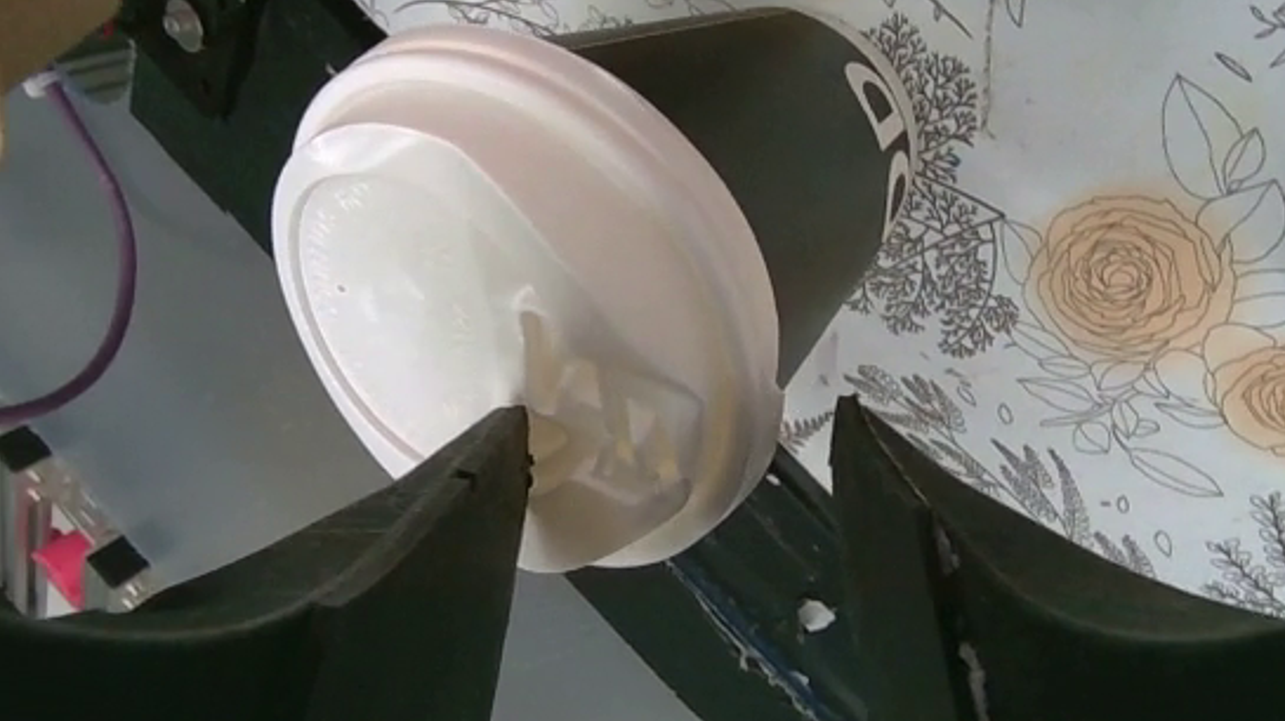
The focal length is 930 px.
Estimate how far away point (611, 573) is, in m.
0.343
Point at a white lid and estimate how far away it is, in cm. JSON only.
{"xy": [503, 234], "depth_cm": 12.2}
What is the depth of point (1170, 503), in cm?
21.6
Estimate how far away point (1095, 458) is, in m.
0.222
